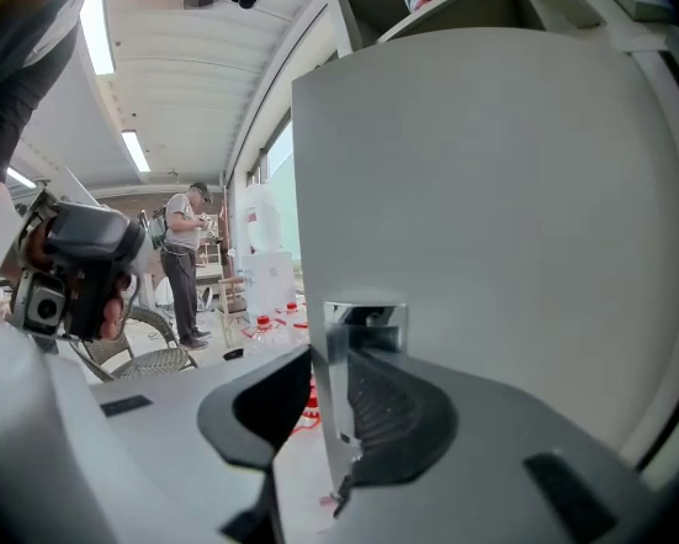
Please estimate how far point 291,169 lies from the shiny metal handle at 365,321. Roughly is fine. Answer: 235 cm
Work out how far the shiny metal handle at 365,321 is from the camera's viewpoint. Roughly is fine. Answer: 11 cm
What depth does the camera see point 260,272 at? Roughly is fine. Answer: 118 cm
